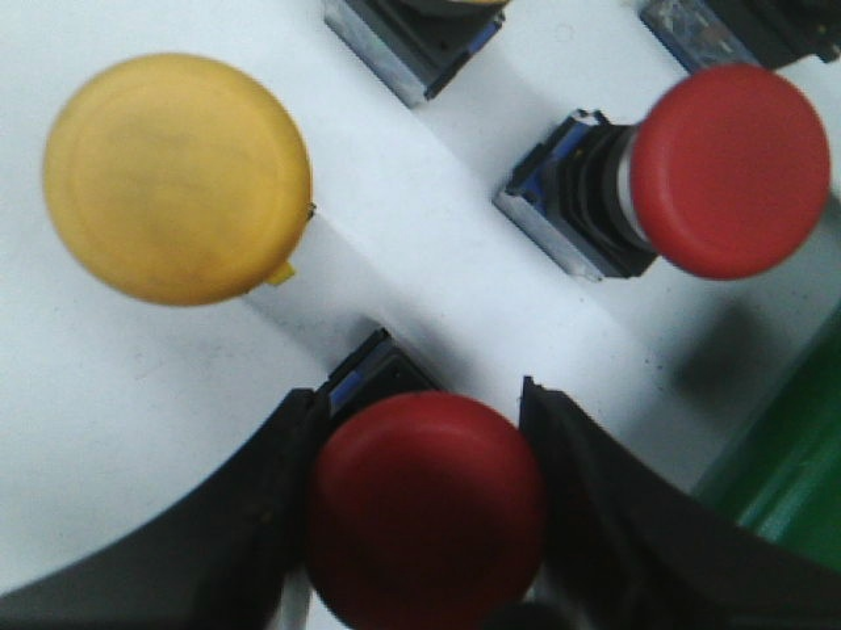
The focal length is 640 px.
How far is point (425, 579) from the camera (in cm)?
9.6
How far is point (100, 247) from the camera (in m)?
0.094
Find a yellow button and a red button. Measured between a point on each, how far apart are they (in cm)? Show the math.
Yellow button: at (179, 183), depth ≈ 9.4 cm
Red button: at (731, 176), depth ≈ 11.1 cm
Offset across the image ≈ 8.8 cm
Depth offset = 11.1 - 9.4 = 1.7 cm
Total distance = √(offset across the image² + depth offset²) = √(8.8² + 1.7²) = 9.0 cm
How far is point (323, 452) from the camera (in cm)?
10.5
